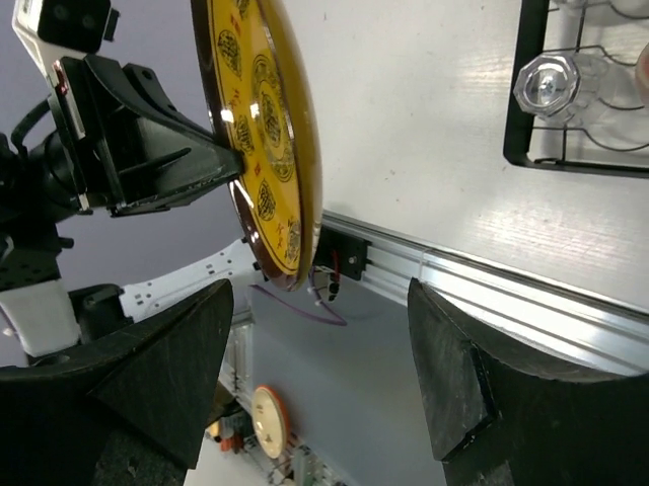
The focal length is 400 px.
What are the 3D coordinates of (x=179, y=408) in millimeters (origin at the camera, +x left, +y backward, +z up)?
(38, -100, -42)

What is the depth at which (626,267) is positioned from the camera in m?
0.373

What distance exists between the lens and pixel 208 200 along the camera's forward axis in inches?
34.00

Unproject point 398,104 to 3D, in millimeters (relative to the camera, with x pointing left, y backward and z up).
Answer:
(-90, -549, 189)

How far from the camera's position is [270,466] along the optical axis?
8.103 ft

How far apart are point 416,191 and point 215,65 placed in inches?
14.88

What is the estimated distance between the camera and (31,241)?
0.319 m

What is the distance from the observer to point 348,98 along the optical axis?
0.619 metres

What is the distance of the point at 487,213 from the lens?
0.472 metres

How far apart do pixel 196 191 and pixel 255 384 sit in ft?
2.813

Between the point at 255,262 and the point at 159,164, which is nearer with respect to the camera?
the point at 159,164

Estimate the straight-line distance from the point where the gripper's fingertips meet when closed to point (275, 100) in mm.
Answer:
86

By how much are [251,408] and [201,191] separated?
0.920 metres

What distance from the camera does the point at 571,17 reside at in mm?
361

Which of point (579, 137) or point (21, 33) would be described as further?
point (579, 137)

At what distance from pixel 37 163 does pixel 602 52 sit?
467mm

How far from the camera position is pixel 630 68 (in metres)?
0.335

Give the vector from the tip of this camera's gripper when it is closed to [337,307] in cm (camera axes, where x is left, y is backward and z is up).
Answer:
(-1.4, -56.1, -9.9)

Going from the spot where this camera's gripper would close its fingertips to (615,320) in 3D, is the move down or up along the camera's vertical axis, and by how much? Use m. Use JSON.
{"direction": "down", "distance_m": 0.059}

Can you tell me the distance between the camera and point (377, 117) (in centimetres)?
58.1

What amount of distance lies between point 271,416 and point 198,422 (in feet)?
2.849

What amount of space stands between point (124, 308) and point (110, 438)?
0.538 m

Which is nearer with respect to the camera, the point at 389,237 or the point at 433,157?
the point at 433,157

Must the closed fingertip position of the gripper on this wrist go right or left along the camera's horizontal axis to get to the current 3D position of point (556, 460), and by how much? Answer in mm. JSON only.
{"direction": "right", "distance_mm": 37}

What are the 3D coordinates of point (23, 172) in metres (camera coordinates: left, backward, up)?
(0.222, -0.284, 0.049)

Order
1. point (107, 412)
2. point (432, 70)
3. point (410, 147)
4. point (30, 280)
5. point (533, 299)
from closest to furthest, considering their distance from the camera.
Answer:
point (107, 412) → point (30, 280) → point (533, 299) → point (432, 70) → point (410, 147)

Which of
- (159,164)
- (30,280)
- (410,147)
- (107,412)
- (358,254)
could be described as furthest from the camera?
(358,254)
